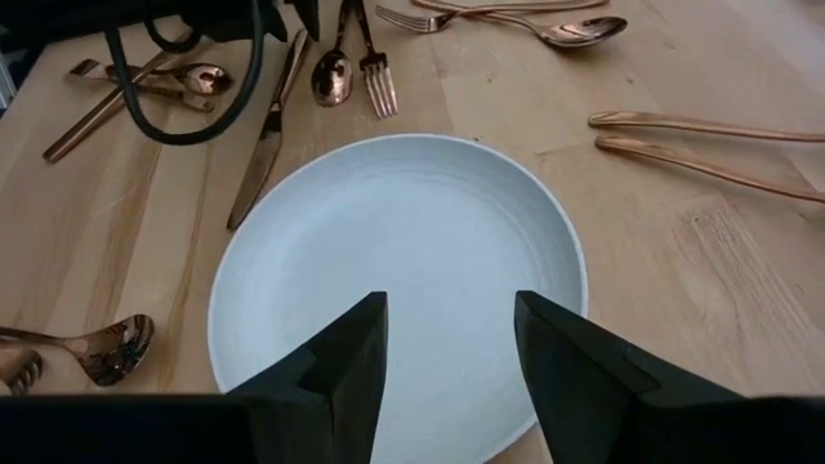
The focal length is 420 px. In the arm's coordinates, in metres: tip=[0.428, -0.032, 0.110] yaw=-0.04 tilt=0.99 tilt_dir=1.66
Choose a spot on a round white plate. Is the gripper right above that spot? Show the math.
Round white plate: pixel (414, 218)
Where the gripper would land: (478, 404)
Error right in the picture ≈ -0.029 m
Error up in the picture ≈ 0.109 m
Picture right, in the arm's axes = (cos(yaw), sin(yaw)) = (cos(-0.04), sin(-0.04)) = (0.999, -0.040)
Picture up, in the arm's axes = (-sin(yaw), cos(yaw)) = (0.040, 0.999)
Move = error right × picture right + error up × picture up = -0.029 × (0.999, -0.040) + 0.109 × (0.040, 0.999) = (-0.025, 0.110) m
Goal = tip + move = (0.428, -0.032) + (-0.025, 0.110) = (0.403, 0.078) m
Distance to move = √((-0.025)² + 0.110²) = 0.113 m
Lined up (within 0.02 m)? 0.113 ≥ 0.02, so no
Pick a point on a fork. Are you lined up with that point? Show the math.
Fork: pixel (374, 63)
Where the gripper would land: (478, 404)
Error right in the picture ≈ -0.059 m
Error up in the picture ≈ 0.258 m
Picture right, in the arm's axes = (cos(yaw), sin(yaw)) = (cos(-0.04), sin(-0.04)) = (0.999, -0.040)
Picture up, in the arm's axes = (-sin(yaw), cos(yaw)) = (0.040, 0.999)
Move = error right × picture right + error up × picture up = -0.059 × (0.999, -0.040) + 0.258 × (0.040, 0.999) = (-0.049, 0.260) m
Goal = tip + move = (0.428, -0.032) + (-0.049, 0.260) = (0.379, 0.228) m
Distance to move = √((-0.049)² + 0.260²) = 0.265 m
Lined up (within 0.02 m)? 0.265 ≥ 0.02, so no
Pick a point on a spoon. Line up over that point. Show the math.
Spoon: pixel (107, 352)
Where the gripper would land: (478, 404)
Error right in the picture ≈ -0.210 m
Error up in the picture ≈ 0.034 m
Picture right, in the arm's axes = (cos(yaw), sin(yaw)) = (cos(-0.04), sin(-0.04)) = (0.999, -0.040)
Picture up, in the arm's axes = (-sin(yaw), cos(yaw)) = (0.040, 0.999)
Move = error right × picture right + error up × picture up = -0.210 × (0.999, -0.040) + 0.034 × (0.040, 0.999) = (-0.208, 0.042) m
Goal = tip + move = (0.428, -0.032) + (-0.208, 0.042) = (0.220, 0.010) m
Distance to move = √((-0.208)² + 0.042²) = 0.212 m
Lined up before moving (within 0.02 m)? 0.212 ≥ 0.02, so no
